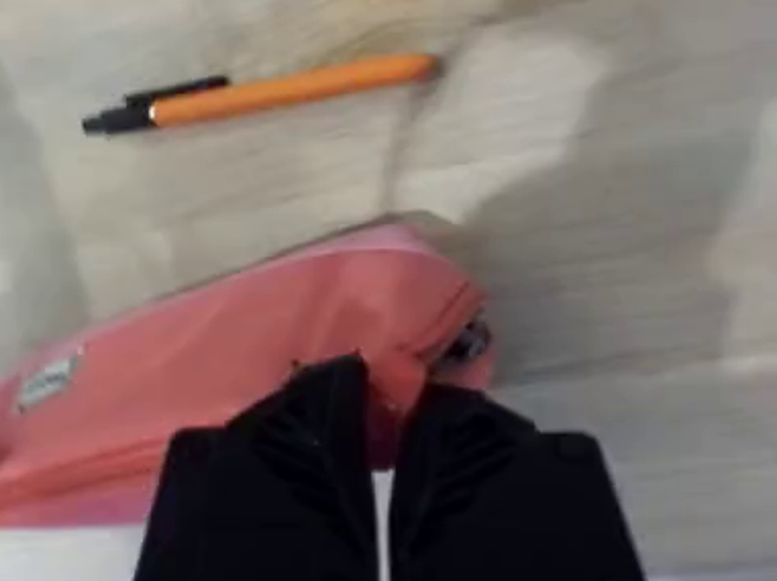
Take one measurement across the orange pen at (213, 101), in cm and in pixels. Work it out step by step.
Real span ~ 14.7 cm
Endpoints: (83, 123), (437, 64)
Span in pixels = sqrt((437 - 83)**2 + (123 - 64)**2) = 359 px
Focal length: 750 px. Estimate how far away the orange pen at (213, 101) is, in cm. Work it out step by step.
Depth = focal length * real span / span in pixels = 750 * 14.7 / 359 = 30.7 cm
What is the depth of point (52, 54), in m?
0.31
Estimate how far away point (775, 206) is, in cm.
26.5
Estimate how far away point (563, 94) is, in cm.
27.0
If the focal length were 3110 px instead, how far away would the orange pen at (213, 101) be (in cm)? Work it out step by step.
Depth = focal length * real span / span in pixels = 3110 * 14.7 / 359 = 127.3 cm
